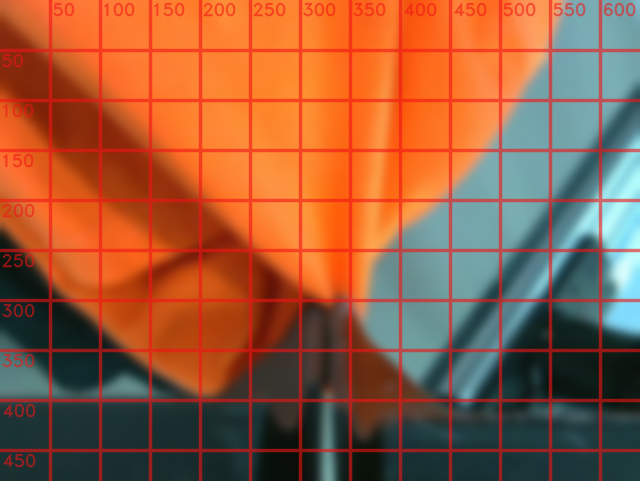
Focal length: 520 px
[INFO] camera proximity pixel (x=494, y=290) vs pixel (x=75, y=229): pixel (x=75, y=229)
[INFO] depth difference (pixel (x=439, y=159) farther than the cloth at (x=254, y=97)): 38mm
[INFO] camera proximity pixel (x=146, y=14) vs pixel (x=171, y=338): pixel (x=146, y=14)
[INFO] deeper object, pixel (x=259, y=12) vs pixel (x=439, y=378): pixel (x=439, y=378)
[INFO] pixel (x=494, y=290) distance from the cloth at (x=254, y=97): 265mm
